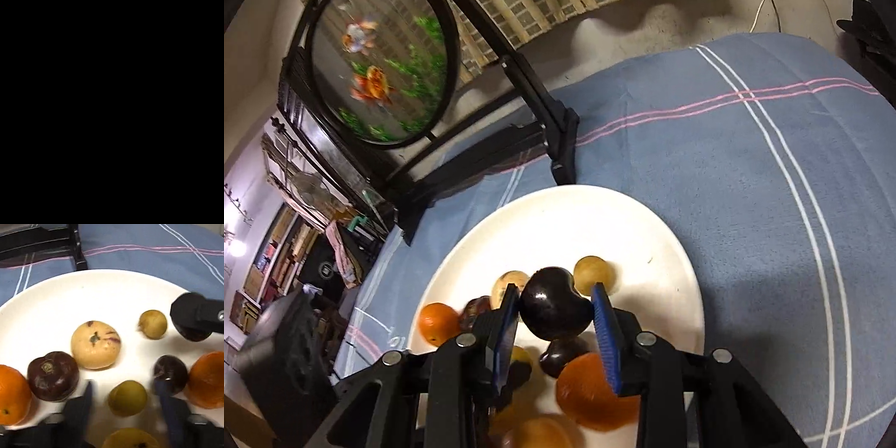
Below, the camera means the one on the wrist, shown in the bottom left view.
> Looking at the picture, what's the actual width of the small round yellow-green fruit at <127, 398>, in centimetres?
3.0 cm
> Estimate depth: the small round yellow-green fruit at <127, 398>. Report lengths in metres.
0.123 m
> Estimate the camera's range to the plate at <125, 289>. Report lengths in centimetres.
20.5 cm
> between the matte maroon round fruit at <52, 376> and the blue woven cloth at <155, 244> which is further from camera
The blue woven cloth
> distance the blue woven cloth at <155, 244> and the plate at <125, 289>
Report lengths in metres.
0.177 m
